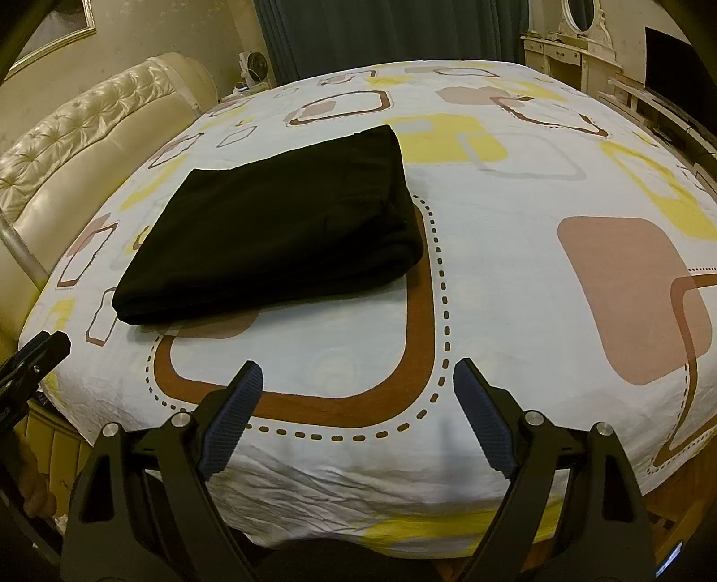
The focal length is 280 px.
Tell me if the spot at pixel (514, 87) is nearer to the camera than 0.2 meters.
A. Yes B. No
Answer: B.
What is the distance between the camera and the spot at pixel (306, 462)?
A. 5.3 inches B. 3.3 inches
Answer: A.
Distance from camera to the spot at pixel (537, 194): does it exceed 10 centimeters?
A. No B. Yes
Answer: B.
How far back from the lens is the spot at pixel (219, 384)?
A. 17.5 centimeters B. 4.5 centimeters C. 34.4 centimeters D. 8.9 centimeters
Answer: A.
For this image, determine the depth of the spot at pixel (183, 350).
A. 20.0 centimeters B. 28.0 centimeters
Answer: A.
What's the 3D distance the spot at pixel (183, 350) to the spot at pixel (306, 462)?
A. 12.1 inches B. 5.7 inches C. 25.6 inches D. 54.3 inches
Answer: B.
